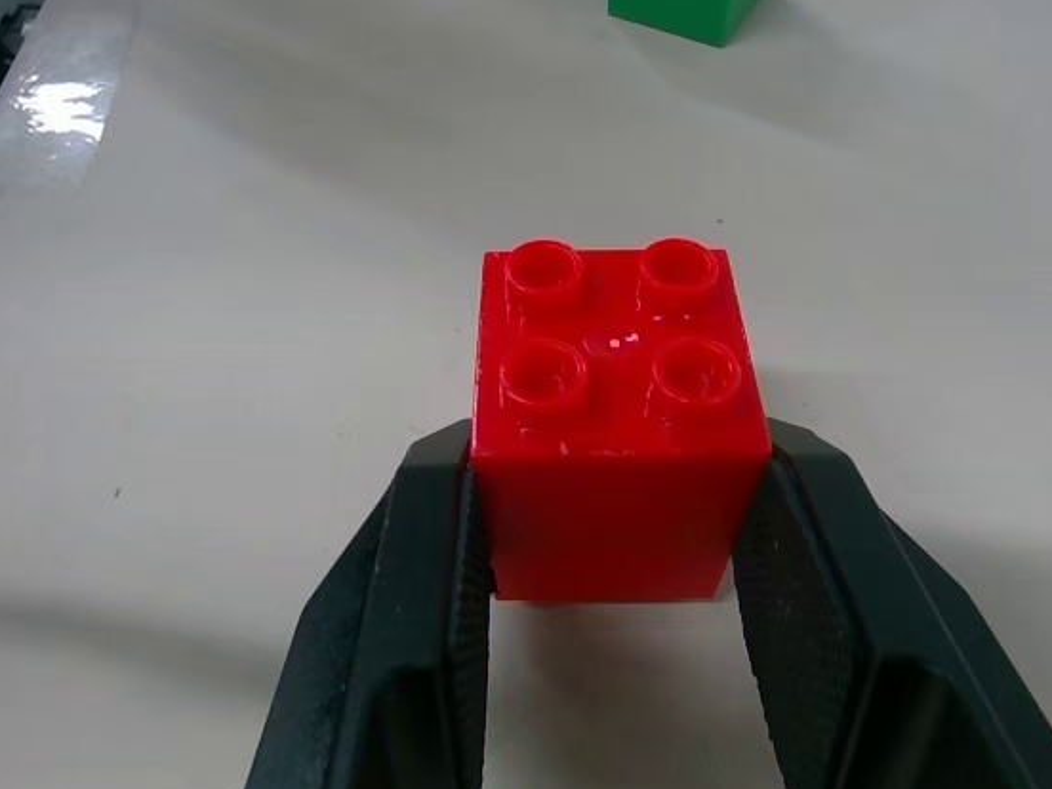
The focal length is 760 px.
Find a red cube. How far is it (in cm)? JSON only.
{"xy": [622, 446], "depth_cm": 7.5}
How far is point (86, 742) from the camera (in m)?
0.093
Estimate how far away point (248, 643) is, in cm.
9.8
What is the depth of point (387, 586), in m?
0.065
